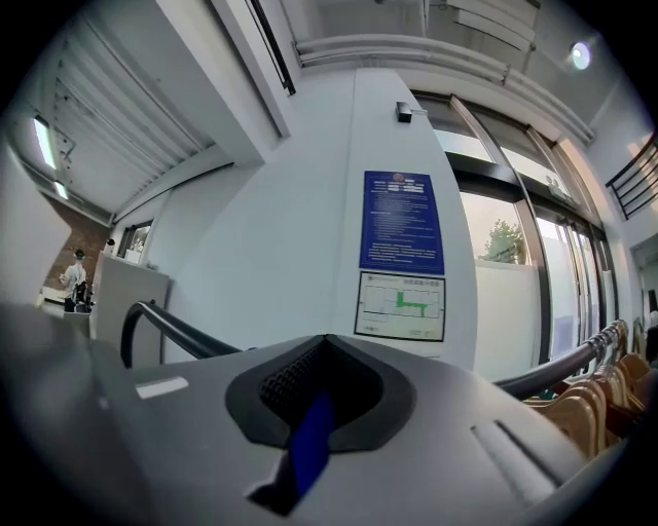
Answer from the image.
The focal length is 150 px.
I'm trying to tell which is farther from the camera, point column 323, row 137 or point column 287, row 256. -> point column 323, row 137
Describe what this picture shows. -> A wide-angle view of a white-walled indoor space with two wall signs, tall windows on the right, and hangers on a dark rail, seen over a grey device in the foreground.
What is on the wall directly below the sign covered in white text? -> A floor plan
closer to camera: the framed floor plan located at column 400, row 303 or the blue poster located at column 402, row 222? -> the framed floor plan
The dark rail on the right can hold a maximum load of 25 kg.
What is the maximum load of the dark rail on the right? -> 25 kg
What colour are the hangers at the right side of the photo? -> The hangers are light brown.
From the camera, how far is point column 400, row 202 (inches)? -> 22.1 in
